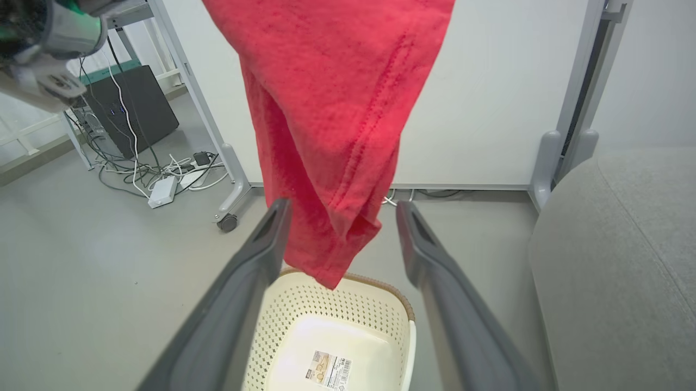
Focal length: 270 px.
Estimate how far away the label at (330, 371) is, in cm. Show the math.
Physical size ≈ 8.0 cm
Opposite edges: (309, 365), (348, 376)
Size in the image = sqrt((348 - 309)^2 + (376 - 365)^2) = 41 px
Depth = focal length * physical size / size in the image = 270 * 8.0 / 41 = 52.7 cm
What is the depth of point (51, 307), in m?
0.769
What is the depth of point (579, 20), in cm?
48.9
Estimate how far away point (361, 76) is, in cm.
10.3
